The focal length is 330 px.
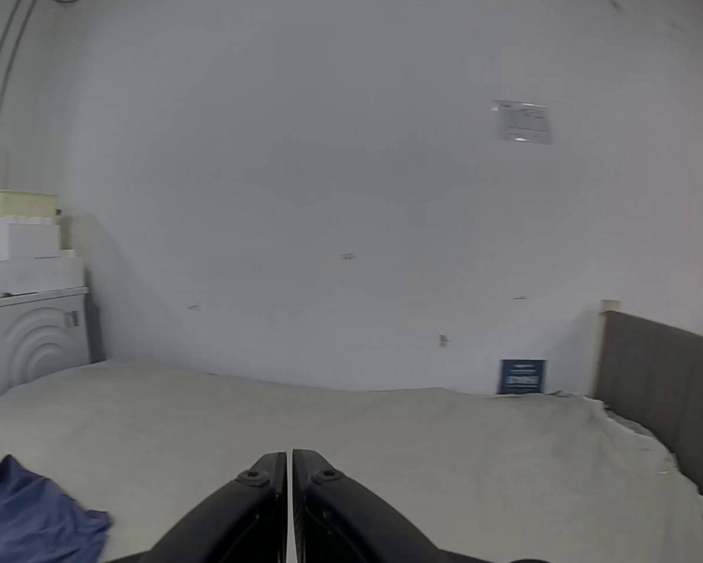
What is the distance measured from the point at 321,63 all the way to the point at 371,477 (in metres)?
1.38

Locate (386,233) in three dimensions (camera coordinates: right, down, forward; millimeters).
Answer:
(123, -166, 1152)

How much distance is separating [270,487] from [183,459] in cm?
69.3

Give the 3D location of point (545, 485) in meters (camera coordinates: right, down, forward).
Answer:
(0.410, 0.389, 0.521)

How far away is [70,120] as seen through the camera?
1349 mm

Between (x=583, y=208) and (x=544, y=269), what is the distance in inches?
11.33

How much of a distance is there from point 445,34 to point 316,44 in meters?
0.52

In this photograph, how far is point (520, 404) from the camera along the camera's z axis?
3.144ft

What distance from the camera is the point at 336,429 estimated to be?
2.631 ft

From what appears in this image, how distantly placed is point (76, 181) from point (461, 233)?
1925 mm

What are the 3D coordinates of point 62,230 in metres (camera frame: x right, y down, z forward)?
(-1.612, -0.338, 1.385)

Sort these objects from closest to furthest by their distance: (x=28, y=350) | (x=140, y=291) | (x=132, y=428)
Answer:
(x=132, y=428), (x=28, y=350), (x=140, y=291)

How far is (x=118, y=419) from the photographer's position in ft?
2.31

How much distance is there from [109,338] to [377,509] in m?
1.79

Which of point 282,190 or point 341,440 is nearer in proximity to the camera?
point 341,440

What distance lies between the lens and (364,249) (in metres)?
1.17

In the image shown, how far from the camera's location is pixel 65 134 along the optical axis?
1357mm

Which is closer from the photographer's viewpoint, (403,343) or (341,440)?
(341,440)

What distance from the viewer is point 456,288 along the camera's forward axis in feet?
3.70

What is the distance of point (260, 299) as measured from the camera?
1227mm

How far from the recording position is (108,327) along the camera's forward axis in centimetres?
135.8

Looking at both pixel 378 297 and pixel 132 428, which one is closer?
pixel 132 428

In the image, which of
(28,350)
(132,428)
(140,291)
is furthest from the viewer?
(140,291)
